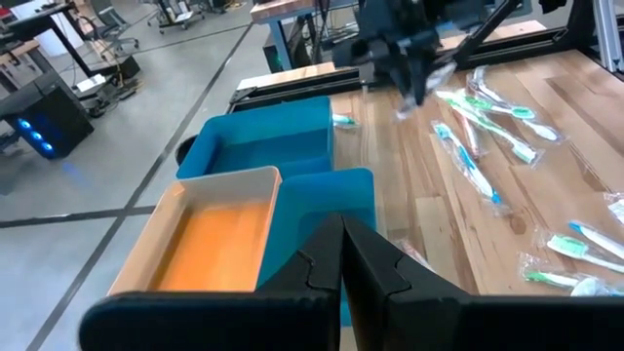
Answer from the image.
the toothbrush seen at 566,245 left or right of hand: right
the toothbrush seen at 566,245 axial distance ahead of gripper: 196 millimetres
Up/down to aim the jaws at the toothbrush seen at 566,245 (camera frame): down
